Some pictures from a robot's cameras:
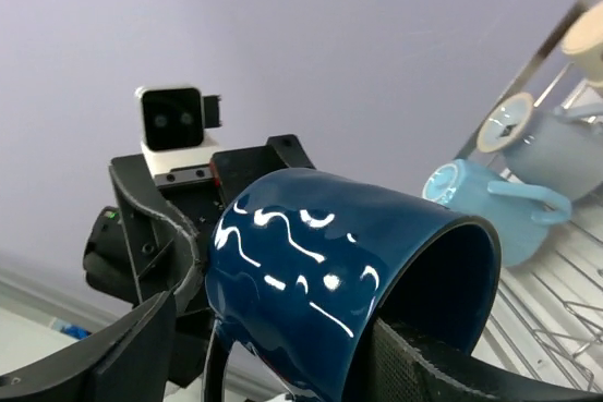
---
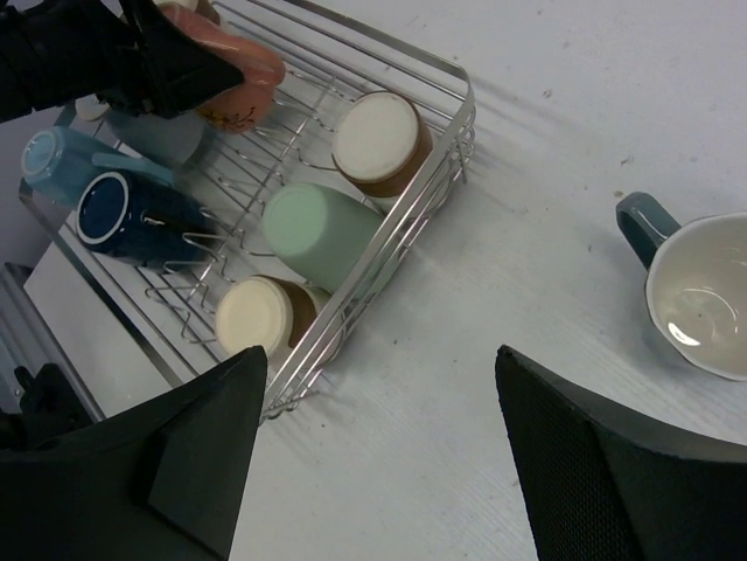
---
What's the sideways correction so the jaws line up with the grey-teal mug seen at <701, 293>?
Right by 8.7 inches
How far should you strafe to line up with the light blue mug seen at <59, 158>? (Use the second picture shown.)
Left by 11.8 inches
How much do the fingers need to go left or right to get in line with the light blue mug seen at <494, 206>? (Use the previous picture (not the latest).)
Right by 8.8 inches
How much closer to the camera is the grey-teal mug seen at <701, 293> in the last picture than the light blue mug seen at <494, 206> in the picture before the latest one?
3.8 inches
